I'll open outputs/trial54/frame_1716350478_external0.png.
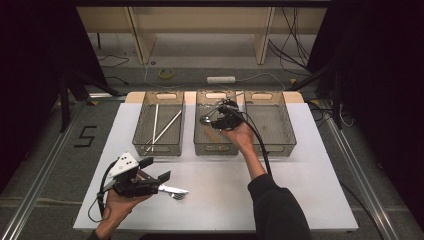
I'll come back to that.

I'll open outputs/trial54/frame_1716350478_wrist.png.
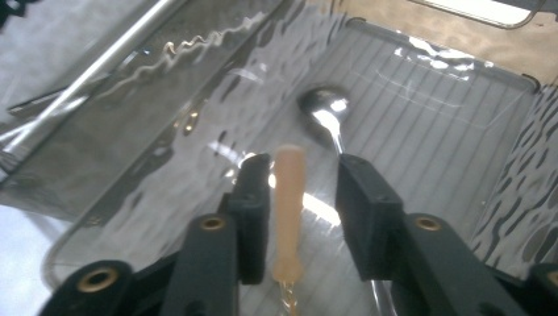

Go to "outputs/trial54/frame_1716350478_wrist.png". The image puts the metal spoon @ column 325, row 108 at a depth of 8in.
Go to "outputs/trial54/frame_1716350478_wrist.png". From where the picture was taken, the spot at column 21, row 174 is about 5in away.
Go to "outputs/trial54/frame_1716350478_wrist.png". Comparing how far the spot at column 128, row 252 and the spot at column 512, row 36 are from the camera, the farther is the spot at column 512, row 36.
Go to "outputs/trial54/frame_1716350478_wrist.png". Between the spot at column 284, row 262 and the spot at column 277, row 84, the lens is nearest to the spot at column 284, row 262.
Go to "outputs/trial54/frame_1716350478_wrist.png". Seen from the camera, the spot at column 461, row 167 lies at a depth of 7in.
